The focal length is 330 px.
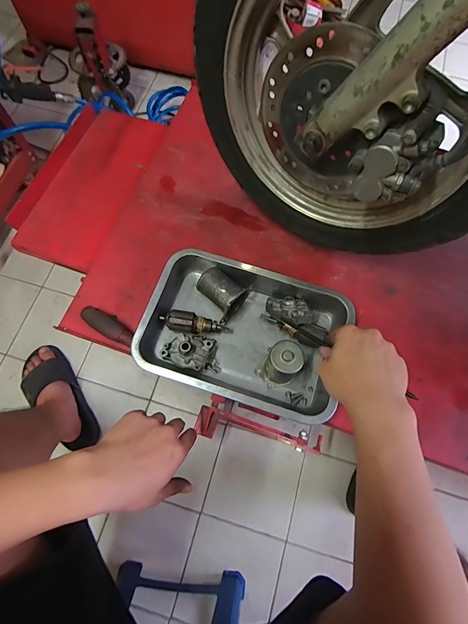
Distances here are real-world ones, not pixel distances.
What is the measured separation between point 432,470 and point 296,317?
0.544m

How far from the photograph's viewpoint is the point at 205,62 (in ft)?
1.454

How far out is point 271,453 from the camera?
0.793 metres

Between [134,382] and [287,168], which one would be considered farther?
[134,382]

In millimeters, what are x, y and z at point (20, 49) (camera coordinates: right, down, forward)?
(-801, -984, 1236)

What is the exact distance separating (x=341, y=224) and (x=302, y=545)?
677 mm

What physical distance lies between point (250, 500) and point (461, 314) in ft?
1.957

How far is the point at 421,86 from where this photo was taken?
28.5cm

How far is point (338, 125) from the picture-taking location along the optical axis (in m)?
0.339

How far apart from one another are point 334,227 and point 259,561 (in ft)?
2.355

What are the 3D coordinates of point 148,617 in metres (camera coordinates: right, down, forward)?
(-0.174, 0.628, 0.675)

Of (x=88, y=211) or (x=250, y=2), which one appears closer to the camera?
(x=250, y=2)

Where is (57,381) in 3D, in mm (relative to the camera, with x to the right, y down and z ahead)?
(-413, 164, 770)

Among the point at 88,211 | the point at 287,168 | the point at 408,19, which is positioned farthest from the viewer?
the point at 88,211

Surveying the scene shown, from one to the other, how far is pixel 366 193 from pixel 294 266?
229 millimetres

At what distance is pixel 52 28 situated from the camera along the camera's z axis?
48.85 inches

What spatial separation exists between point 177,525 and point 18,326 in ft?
2.137

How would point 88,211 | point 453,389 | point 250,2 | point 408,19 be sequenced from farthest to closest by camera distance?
point 88,211 > point 453,389 > point 250,2 > point 408,19

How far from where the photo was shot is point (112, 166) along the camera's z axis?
0.667 metres

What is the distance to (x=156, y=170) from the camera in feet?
2.136

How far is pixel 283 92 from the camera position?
394 mm

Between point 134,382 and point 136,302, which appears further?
point 134,382

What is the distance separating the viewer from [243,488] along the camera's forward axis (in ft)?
2.541
